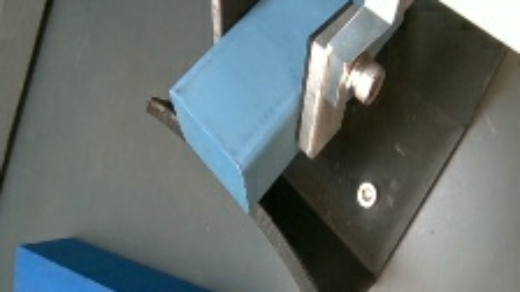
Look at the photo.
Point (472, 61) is 3cm above the tabletop.
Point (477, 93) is 2cm above the tabletop.
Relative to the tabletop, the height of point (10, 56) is 2cm.
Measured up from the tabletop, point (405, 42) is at 2cm.
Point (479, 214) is 0cm above the tabletop.
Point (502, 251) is 0cm above the tabletop.
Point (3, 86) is 2cm above the tabletop.
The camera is 20cm above the tabletop.
